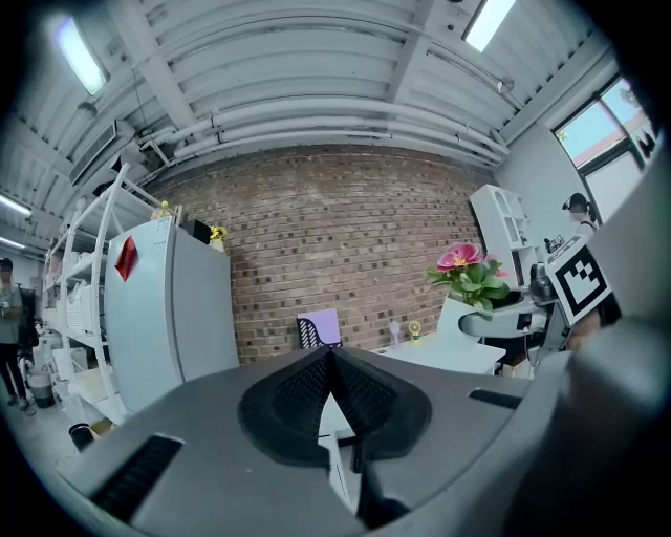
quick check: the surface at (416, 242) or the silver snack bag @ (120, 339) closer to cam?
no silver snack bag in view
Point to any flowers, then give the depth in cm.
(469, 275), 17.5 cm
